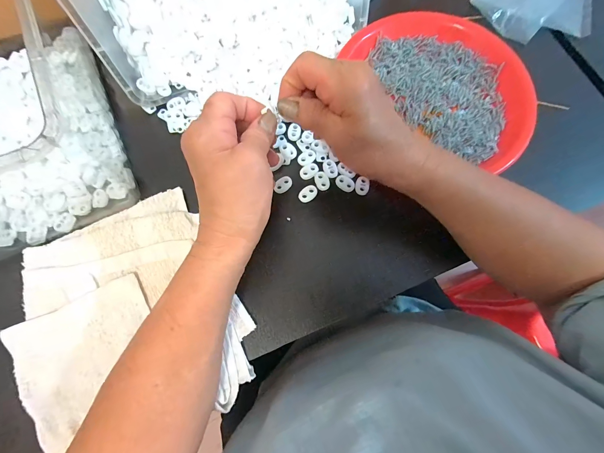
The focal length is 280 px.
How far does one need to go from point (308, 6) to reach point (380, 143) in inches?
9.72

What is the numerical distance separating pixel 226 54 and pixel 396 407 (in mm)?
390

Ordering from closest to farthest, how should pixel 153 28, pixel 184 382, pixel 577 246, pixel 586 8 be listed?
1. pixel 184 382
2. pixel 577 246
3. pixel 153 28
4. pixel 586 8

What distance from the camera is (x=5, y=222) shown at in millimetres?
300

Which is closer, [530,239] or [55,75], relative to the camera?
[530,239]

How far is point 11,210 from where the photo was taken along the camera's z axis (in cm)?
29.9

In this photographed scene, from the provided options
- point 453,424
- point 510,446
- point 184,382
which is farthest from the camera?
point 184,382

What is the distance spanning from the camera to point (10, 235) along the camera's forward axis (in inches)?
11.61

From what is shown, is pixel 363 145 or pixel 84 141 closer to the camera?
pixel 363 145

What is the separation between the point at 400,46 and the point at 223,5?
0.22 meters

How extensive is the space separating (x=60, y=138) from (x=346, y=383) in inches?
15.87

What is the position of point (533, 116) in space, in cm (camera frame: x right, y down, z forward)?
(25.6, -12.2, 31.0)

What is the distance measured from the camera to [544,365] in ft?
0.70

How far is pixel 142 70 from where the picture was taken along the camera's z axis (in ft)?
1.06

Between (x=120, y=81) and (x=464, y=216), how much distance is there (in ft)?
1.24

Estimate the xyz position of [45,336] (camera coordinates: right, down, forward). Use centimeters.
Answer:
(-23.6, 10.1, 25.7)

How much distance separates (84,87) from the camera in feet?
1.08

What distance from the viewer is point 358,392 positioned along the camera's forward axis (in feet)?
0.76

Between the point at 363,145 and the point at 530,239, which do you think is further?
the point at 530,239

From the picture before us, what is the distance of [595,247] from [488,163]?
0.12 meters

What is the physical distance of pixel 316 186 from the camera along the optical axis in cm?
31.6

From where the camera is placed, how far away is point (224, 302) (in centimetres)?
22.1

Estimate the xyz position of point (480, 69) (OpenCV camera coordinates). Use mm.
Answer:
(221, -195, 346)
